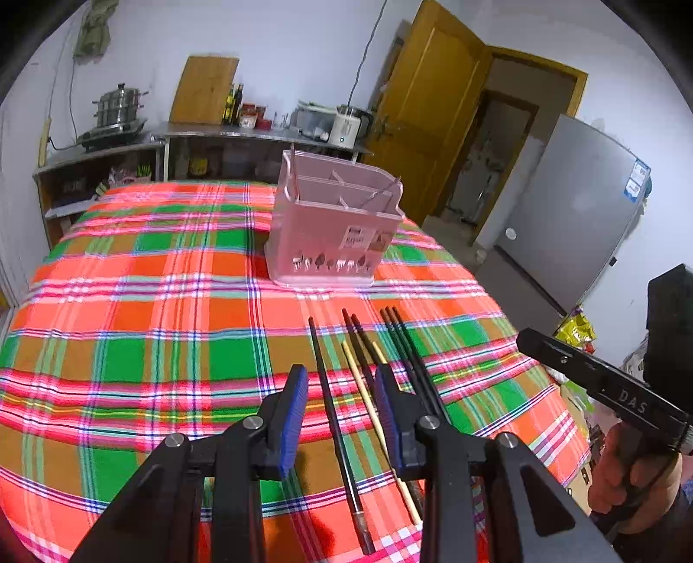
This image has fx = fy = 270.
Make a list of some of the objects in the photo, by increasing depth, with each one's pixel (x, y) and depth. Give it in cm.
- light wooden chopstick: [416, 519]; 15.4 cm
- black chopstick: [430, 406]; 24.4 cm
- black chopstick: [365, 367]; 25.9 cm
- pink plastic utensil holder: [334, 220]; 27.8 cm
- black chopstick: [417, 361]; 28.5 cm
- white electric kettle: [344, 131]; 120.8 cm

